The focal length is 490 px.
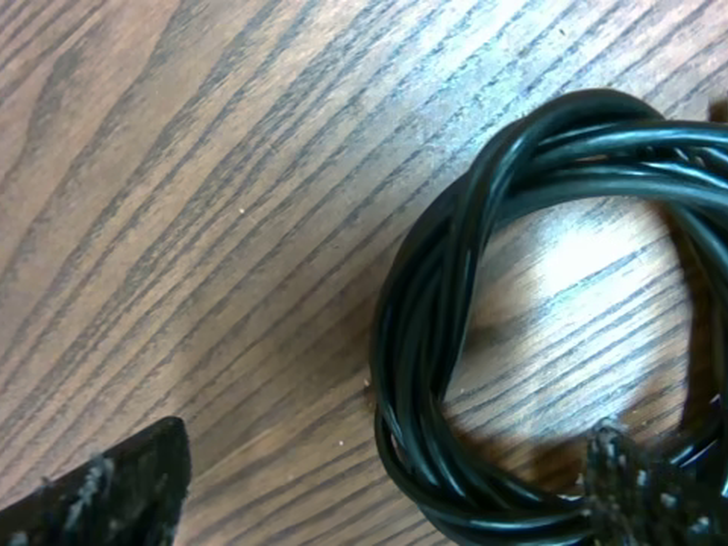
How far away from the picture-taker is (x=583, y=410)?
0.418ft

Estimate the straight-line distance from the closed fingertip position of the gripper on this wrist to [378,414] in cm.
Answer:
3.5

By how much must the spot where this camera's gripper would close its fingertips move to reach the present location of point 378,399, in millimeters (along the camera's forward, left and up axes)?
(30, 1, 2)

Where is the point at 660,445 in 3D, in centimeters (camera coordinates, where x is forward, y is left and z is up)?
(12.5, -7.9, -4.6)

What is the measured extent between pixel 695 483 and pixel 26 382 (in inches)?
6.88

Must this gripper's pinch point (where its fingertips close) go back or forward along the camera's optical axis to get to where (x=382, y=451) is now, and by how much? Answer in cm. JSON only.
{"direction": "forward", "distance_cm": 3.3}

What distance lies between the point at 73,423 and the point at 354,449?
0.287 ft

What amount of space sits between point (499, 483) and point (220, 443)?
8.0 centimetres

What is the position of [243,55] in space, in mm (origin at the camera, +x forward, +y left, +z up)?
(132, 32, 58)

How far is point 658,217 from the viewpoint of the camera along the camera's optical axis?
4.66 inches

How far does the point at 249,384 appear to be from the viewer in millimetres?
143

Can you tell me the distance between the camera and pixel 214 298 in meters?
0.142

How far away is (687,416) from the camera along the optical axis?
0.123 m

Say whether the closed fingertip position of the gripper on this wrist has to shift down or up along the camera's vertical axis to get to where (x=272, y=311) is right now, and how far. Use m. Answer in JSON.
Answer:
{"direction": "up", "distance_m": 0.023}

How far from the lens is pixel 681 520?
0.207ft

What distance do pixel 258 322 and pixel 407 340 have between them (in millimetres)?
46

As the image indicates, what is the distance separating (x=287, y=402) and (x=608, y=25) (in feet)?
0.423

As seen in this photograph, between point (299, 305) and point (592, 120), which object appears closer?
point (592, 120)

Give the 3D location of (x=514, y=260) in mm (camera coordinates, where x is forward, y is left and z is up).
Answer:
(126, -39, 3)

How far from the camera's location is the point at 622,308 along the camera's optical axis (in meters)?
0.122

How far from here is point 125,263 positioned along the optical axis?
14.5cm

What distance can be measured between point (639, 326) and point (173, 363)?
12.9cm

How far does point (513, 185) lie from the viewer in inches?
4.19

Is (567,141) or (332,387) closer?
(567,141)

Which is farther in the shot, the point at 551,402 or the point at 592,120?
the point at 551,402
